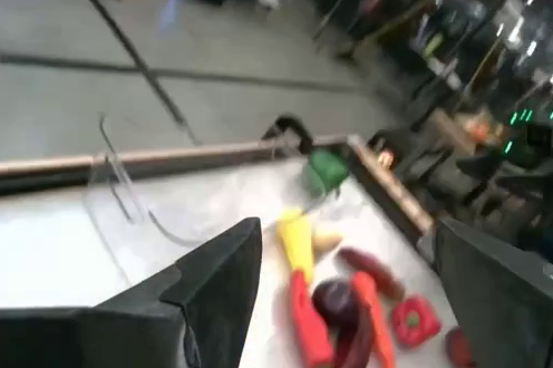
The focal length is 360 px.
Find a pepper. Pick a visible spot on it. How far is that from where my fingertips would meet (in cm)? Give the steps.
Where the fingertips would meet: at (348, 236), depth ≈ 11.0 cm
Pepper: at (416, 323), depth ≈ 53.3 cm
Forward = object depth − fingertip depth = 53.3 − 11.0 = 42.3 cm
Right of the fingertips ≈ 14.1 cm
Down from the fingertips ≈ 20.5 cm
Total distance = √(forward² + right² + down²) = √(42.3² + 14.1² + 20.5²) = 49.1 cm
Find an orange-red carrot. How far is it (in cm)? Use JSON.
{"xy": [364, 284], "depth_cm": 53.7}
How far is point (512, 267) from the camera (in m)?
0.072
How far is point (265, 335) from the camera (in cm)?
42.1
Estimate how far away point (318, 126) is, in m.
2.909
